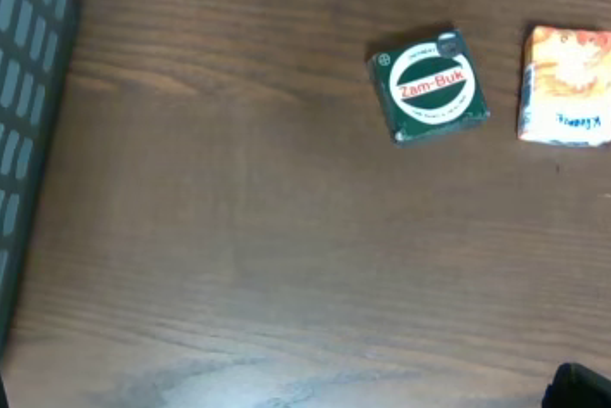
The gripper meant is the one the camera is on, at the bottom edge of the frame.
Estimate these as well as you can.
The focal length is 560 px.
What's the fingertip-to-target distance if the target is the packet at x=566, y=111?
(A) 13.4 in
(B) 20.7 in

A

